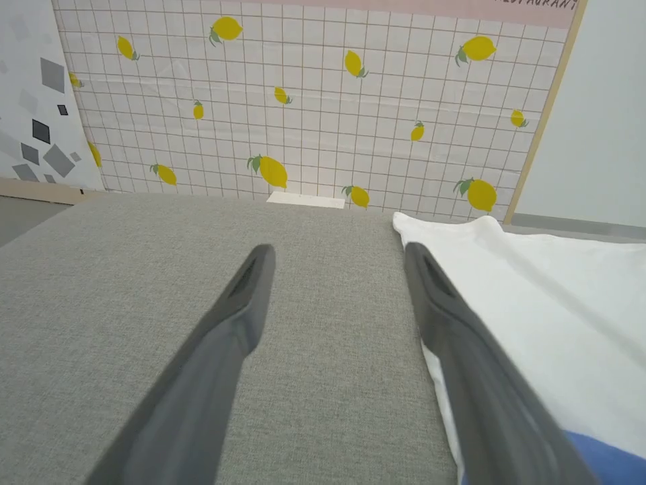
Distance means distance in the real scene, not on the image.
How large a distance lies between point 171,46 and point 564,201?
1.256 meters

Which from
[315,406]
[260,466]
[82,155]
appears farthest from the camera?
[82,155]

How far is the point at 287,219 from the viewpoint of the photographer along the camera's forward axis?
1.382 feet

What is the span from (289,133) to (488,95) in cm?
51.6

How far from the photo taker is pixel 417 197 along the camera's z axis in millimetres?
949

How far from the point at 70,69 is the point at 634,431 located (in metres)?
1.292

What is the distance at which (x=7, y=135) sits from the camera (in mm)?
1041

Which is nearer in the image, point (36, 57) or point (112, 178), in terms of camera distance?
point (36, 57)

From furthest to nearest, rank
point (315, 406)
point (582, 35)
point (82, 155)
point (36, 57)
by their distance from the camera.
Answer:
point (82, 155) > point (36, 57) > point (582, 35) > point (315, 406)

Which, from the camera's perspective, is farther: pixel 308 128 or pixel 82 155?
pixel 82 155

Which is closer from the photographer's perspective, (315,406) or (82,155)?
(315,406)

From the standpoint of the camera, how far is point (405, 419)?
0.677 ft

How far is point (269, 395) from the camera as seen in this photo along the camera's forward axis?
0.219 meters

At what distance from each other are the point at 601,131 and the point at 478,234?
0.868 meters

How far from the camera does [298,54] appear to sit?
31.37 inches

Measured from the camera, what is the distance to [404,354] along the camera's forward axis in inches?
9.70

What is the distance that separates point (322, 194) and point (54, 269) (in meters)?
0.742

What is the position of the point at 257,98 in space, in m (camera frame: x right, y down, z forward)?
(-0.177, -0.385, 0.867)

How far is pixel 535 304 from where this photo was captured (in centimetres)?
29.5

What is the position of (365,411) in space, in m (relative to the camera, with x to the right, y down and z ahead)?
(0.027, 0.107, 0.211)

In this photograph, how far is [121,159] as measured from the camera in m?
1.031

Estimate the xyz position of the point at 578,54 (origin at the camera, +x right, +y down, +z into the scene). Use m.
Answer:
(0.673, -0.494, 0.821)

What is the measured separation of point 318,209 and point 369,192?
0.545 meters
